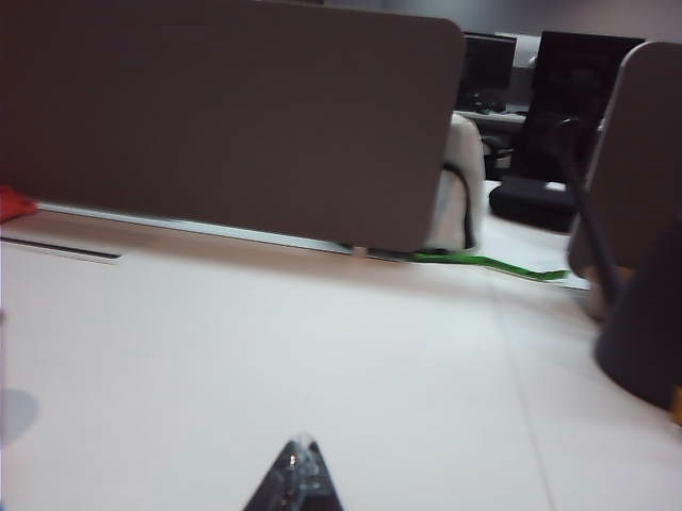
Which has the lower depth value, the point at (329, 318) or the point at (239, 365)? point at (239, 365)
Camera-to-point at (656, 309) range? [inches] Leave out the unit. 19
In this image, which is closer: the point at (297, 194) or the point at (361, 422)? point at (361, 422)
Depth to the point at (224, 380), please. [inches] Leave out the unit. 18
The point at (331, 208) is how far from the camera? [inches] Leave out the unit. 28
